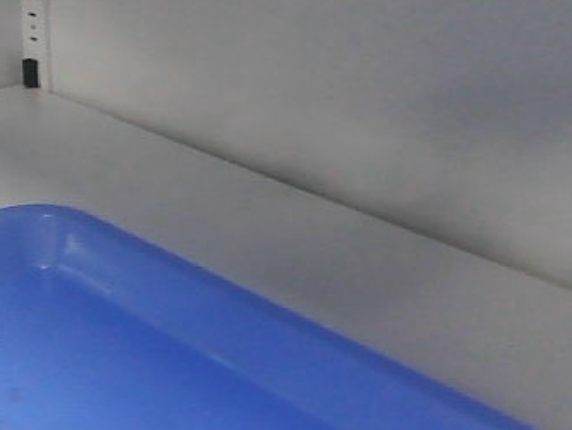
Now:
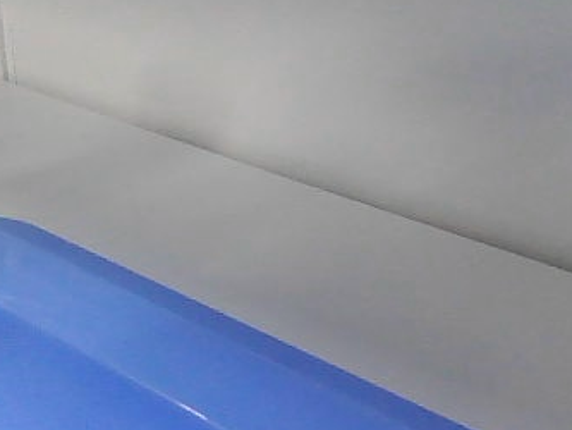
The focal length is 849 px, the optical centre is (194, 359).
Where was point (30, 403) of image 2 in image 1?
[85, 341]
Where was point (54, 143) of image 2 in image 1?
[95, 149]
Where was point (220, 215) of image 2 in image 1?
[231, 213]
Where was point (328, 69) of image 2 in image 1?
[324, 99]
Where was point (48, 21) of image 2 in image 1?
[93, 47]
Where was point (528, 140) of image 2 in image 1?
[476, 163]
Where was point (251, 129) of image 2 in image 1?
[259, 145]
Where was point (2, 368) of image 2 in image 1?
[64, 317]
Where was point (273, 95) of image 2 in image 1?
[279, 118]
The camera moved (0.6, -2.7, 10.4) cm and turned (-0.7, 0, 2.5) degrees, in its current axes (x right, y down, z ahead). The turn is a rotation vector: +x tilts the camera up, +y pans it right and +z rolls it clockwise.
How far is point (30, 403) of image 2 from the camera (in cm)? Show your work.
Match in image 1: (85, 341)
Lens distortion: small
Corrected for the turn = (85, 341) rotated by (0.7, 0, -2.5) degrees = (84, 335)
Parallax in y = 335 - 403 = -68 px
Pixels from centre = 335 - 359 = -24 px
Depth = (focal length × move down - pixels from centre × move ahead) / parallax = (849 × (-2.7) - (-24) × 10.4) / (-68) = (-2292.3 - (-249.6)) / (-68) = -2042.7 / (-68) = 30.0 cm
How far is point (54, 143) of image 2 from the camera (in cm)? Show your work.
Match in image 1: (95, 149)
Lens distortion: small
Corrected for the turn = (95, 149) rotated by (0.7, 0, -2.5) degrees = (85, 143)
Parallax in x = 85 - 54 = 31 px
Pixels from centre = 85 - 194 = -109 px
Depth = (focal length × move right - pixels from centre × move ahead) / parallax = (849 × 0.6 - (-109) × 10.4) / 31 = (509.4 - (-1133.6)) / 31 = 1643 / 31 = 53.0 cm
